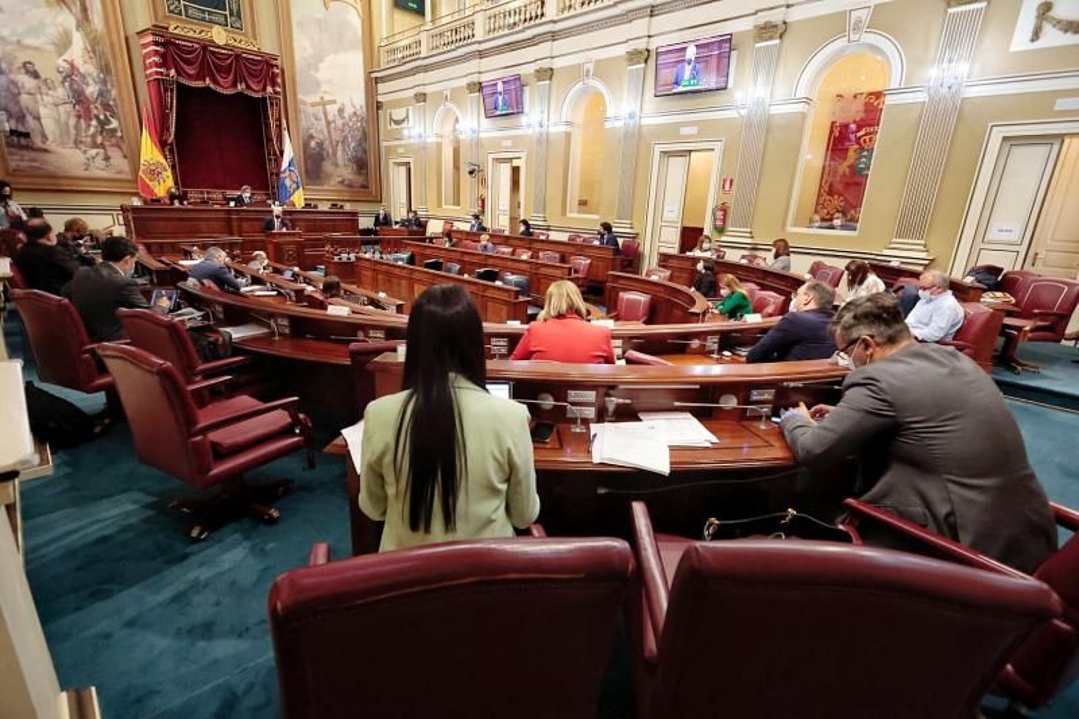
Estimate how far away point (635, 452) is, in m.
1.882
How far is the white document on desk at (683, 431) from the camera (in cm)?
205.0
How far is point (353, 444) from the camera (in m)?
1.821
